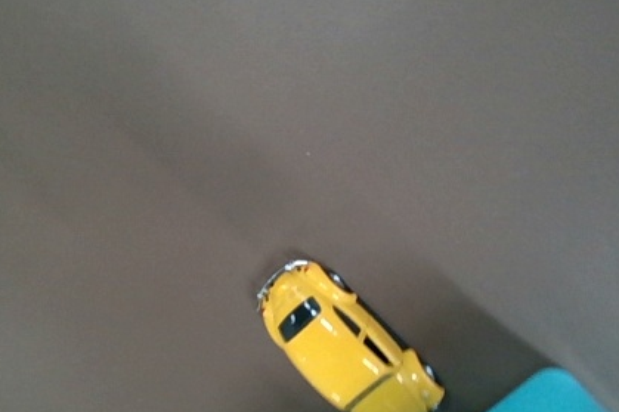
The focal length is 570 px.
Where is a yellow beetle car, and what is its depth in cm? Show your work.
Pixel: (347, 353)
Opposite edges: (312, 384), (377, 318)
Size in pixels = √((377 - 312)² + (384 - 318)²) = 93 px
Real size ≈ 4.8 cm
Depth = focal length · real size / size in pixels = 570 · 4.8 / 93 = 29.4 cm
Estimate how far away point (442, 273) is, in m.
0.29
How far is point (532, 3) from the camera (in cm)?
25.9
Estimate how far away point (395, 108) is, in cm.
28.0
